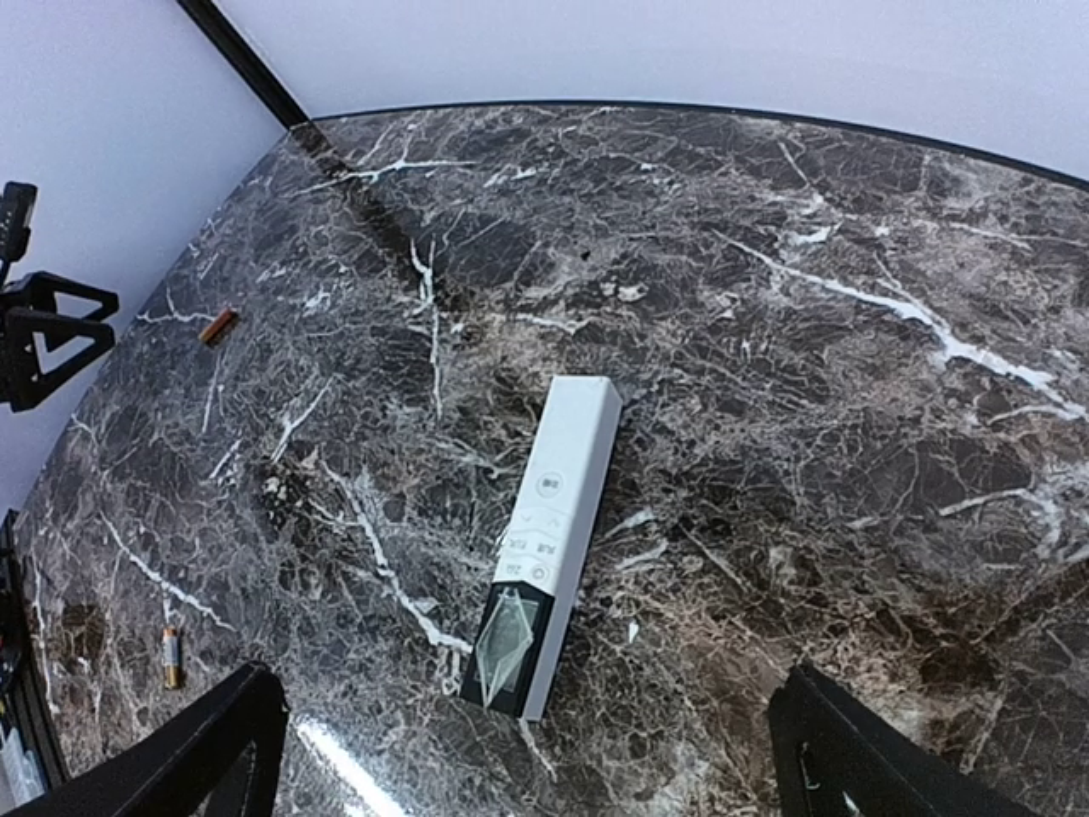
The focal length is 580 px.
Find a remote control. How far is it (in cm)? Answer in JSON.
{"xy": [545, 542], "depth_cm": 23.3}
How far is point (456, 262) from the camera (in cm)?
38.7
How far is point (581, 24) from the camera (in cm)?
38.9
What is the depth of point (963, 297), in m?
0.225
